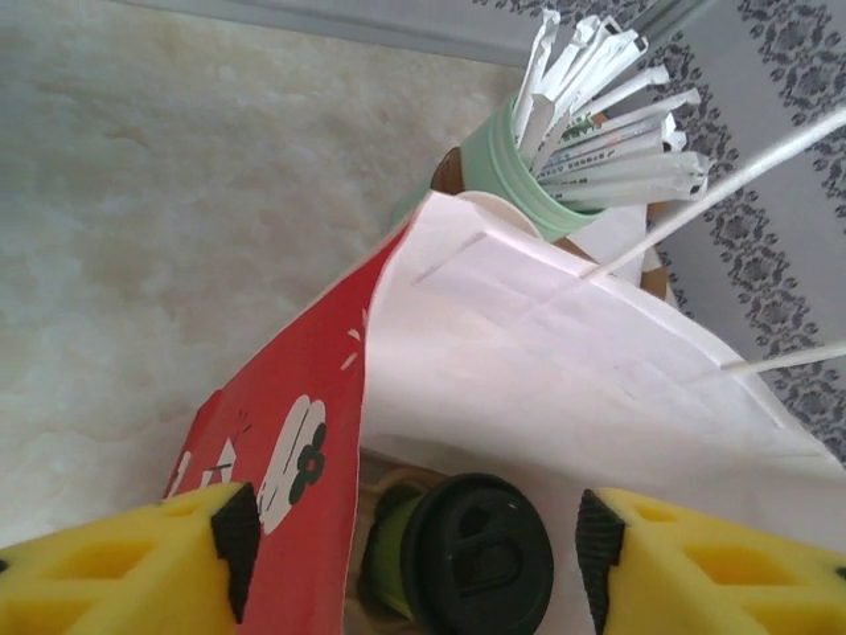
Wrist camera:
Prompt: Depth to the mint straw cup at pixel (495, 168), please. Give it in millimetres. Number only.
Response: 343

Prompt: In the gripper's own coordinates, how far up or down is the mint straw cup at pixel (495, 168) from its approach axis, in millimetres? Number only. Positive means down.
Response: -12

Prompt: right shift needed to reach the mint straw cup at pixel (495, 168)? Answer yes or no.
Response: Yes

